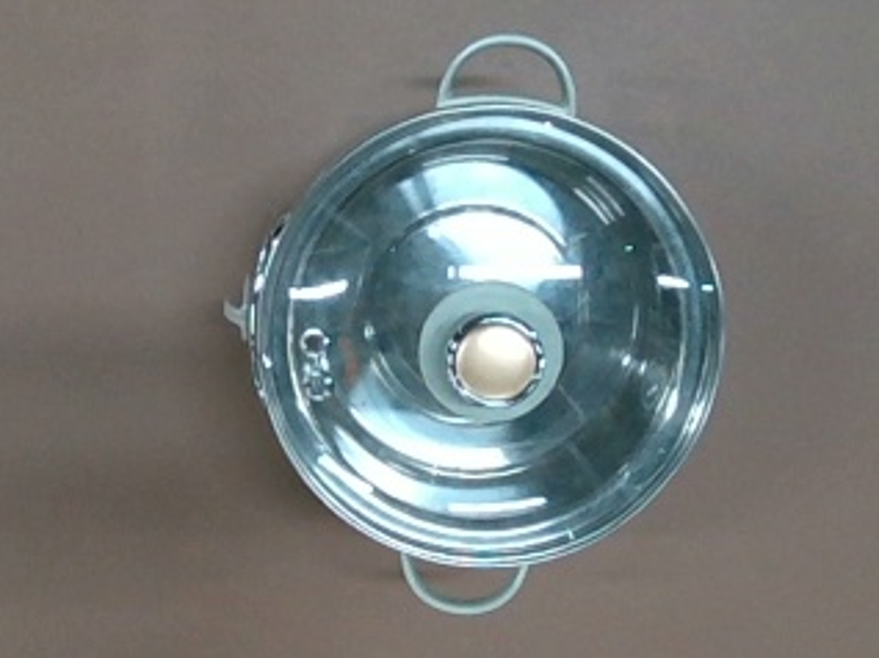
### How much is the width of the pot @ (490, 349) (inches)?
9.6 in

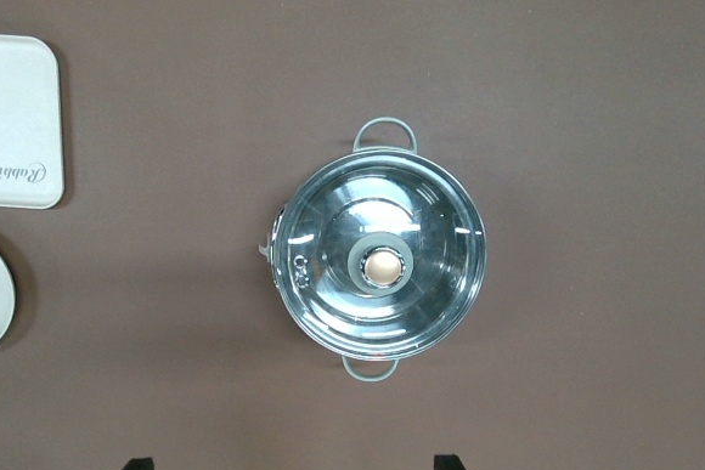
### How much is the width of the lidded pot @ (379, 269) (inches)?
9.5 in

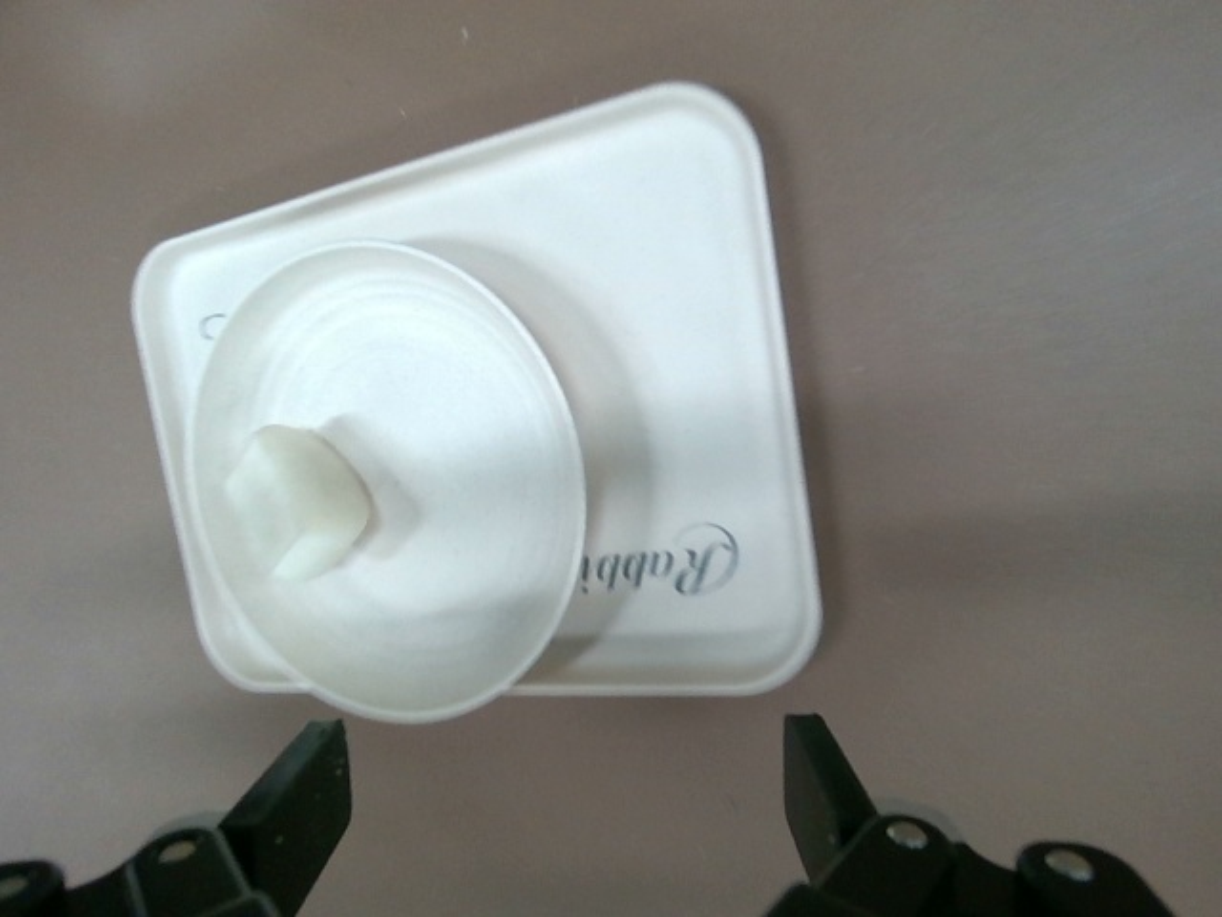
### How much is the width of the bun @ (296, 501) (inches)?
2.0 in

